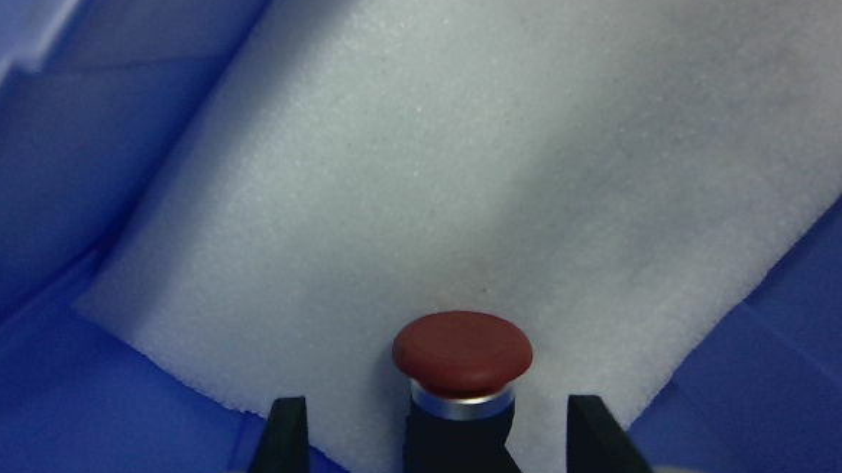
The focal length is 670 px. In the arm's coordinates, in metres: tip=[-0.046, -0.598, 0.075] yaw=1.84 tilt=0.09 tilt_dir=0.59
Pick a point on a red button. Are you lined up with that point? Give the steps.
Red button: at (462, 352)
Going straight down, the gripper lands at: (427, 390)
Error right in the picture: about 0.011 m
Error up in the picture: about 0.008 m
Picture right, in the arm's axes = (cos(yaw), sin(yaw)) = (cos(1.84), sin(1.84)) = (-0.266, 0.964)
Picture up, in the arm's axes = (-sin(yaw), cos(yaw)) = (-0.964, -0.266)
Move = error right * picture right + error up * picture up = 0.011 * (-0.266, 0.964) + 0.008 * (-0.964, -0.266) = (-0.011, 0.008) m
New position = tip + move = (-0.046, -0.598) + (-0.011, 0.008) = (-0.057, -0.590) m
Length of the move = sqrt((-0.011)^2 + 0.008^2) = 0.014 m
Lined up (within 0.02 m)? 0.014 < 0.02, so yes
